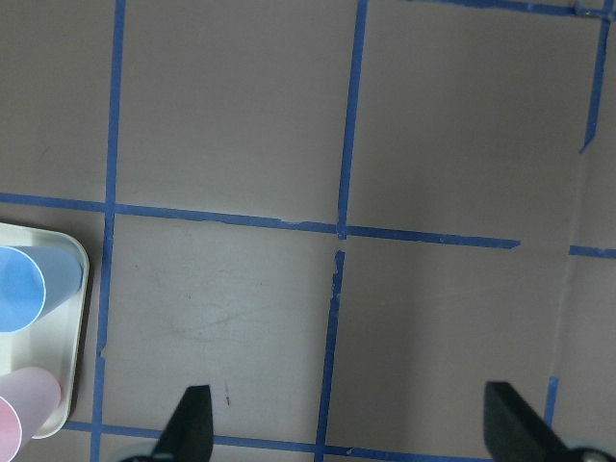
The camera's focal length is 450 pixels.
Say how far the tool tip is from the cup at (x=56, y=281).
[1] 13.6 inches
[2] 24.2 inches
1

